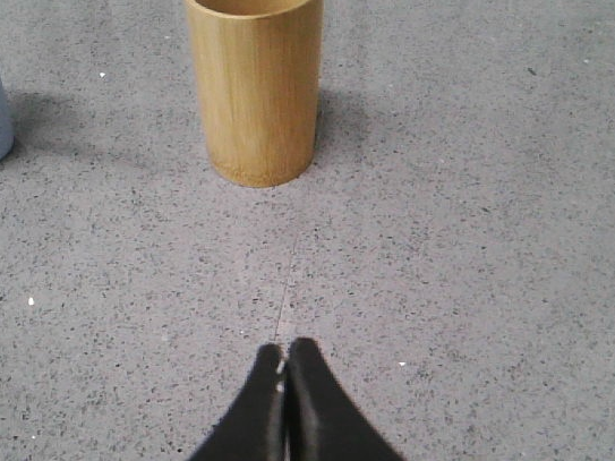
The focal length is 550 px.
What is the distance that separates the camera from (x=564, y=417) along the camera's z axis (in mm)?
290

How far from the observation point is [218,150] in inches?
14.44

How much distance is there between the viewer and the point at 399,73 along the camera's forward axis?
0.480 meters

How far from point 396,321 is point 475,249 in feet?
0.250

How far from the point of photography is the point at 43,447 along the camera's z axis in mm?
276

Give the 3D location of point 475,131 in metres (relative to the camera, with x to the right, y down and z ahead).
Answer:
(0.129, -0.076, 0.432)

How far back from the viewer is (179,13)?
1.752 feet

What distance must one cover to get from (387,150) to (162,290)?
19.5cm

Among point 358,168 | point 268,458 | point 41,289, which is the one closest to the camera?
point 268,458

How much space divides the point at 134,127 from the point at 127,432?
0.782 ft

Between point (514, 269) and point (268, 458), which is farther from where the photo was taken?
point (514, 269)

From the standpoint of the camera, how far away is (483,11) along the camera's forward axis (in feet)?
1.782

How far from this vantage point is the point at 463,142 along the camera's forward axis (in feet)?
1.392

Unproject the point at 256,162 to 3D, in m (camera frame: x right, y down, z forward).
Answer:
(-0.034, -0.045, 0.367)

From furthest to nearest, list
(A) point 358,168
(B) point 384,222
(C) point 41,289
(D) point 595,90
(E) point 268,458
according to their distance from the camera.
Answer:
(D) point 595,90, (A) point 358,168, (B) point 384,222, (C) point 41,289, (E) point 268,458

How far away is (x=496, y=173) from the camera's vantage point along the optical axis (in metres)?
0.403

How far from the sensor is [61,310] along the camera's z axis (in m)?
0.325

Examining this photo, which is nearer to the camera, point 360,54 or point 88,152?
point 88,152

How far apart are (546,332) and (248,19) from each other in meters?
0.237

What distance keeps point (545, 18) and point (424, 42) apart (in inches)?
4.95

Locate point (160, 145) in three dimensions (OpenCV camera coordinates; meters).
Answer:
(-0.111, -0.064, 0.416)

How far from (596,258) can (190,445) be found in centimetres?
26.8

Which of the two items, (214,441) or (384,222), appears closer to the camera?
(214,441)
